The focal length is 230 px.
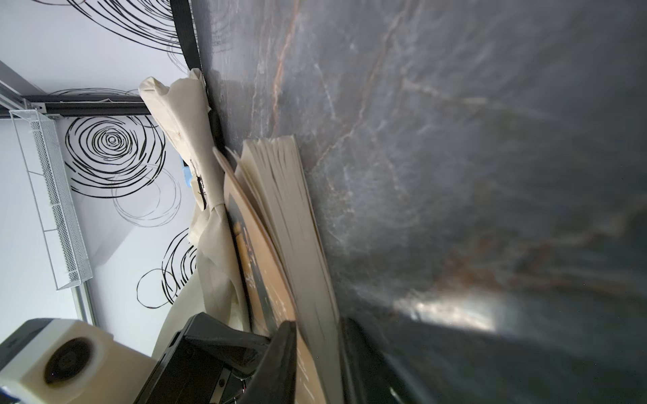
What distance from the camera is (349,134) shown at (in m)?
0.075

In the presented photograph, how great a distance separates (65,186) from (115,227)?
16.2 centimetres

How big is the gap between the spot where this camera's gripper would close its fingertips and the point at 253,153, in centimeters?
7.9

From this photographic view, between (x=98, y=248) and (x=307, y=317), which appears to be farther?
(x=98, y=248)

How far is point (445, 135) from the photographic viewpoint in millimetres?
48

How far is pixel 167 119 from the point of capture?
29.4 centimetres

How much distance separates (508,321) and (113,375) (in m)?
0.219

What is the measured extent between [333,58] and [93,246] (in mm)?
960

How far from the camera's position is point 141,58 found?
583 mm

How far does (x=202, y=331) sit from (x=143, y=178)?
0.794 meters

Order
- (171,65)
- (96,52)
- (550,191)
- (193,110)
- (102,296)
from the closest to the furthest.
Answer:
(550,191) → (193,110) → (96,52) → (171,65) → (102,296)

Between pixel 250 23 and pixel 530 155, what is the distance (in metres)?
0.153

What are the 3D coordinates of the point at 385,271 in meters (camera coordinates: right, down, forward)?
(0.022, 0.021, 0.071)

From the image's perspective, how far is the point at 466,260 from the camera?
4.9cm

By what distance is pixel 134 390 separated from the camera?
16.0 cm

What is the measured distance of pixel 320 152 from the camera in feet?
0.303

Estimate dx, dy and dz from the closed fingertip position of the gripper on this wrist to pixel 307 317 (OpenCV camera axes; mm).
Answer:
(-5, -3, 3)

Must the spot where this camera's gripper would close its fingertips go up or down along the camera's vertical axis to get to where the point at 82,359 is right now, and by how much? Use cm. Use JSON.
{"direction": "down", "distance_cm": 3.8}

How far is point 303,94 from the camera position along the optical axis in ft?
0.318

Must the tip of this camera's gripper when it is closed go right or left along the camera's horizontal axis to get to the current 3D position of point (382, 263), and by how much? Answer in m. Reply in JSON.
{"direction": "right", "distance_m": 0.020}

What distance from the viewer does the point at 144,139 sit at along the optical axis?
774 millimetres

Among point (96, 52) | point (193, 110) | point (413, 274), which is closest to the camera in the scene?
point (413, 274)

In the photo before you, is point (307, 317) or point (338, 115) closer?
point (338, 115)

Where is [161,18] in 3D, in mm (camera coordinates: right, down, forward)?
(-326, -359, 475)

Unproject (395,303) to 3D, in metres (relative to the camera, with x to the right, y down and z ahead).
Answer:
(0.024, 0.030, 0.070)

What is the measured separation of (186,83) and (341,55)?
298 mm

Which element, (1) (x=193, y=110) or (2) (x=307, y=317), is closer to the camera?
(2) (x=307, y=317)
